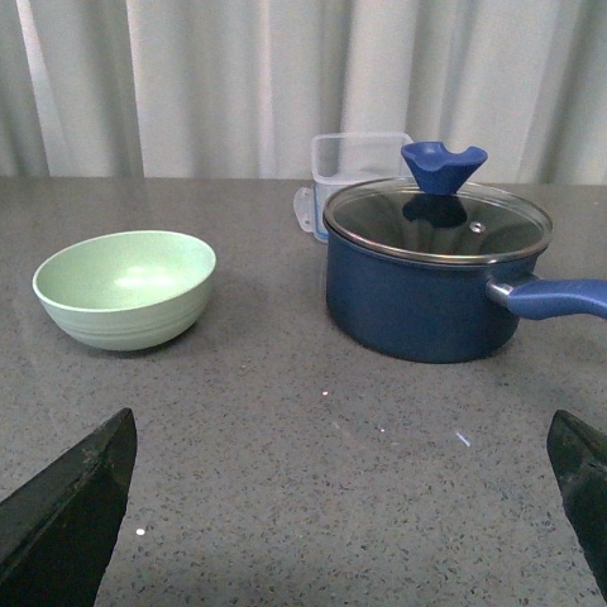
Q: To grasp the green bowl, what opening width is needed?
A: 12.0 cm
